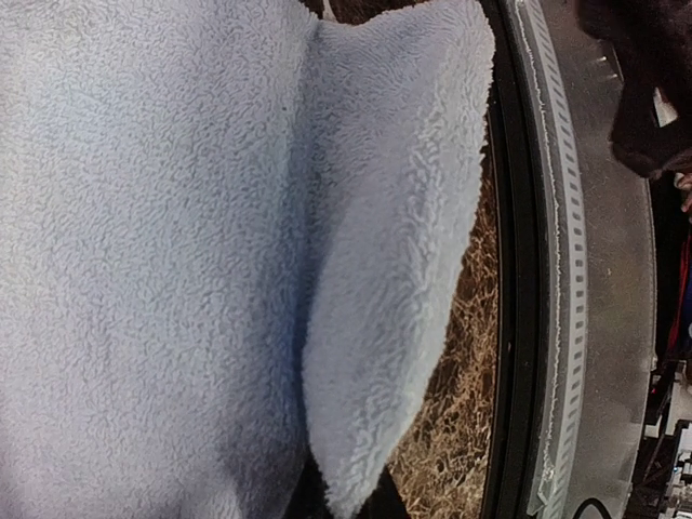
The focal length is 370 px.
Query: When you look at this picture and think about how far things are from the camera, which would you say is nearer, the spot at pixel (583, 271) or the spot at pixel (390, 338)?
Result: The spot at pixel (390, 338).
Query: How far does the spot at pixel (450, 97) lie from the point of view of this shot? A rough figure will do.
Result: 70 millimeters.
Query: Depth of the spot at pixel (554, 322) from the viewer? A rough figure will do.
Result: 195 millimeters.
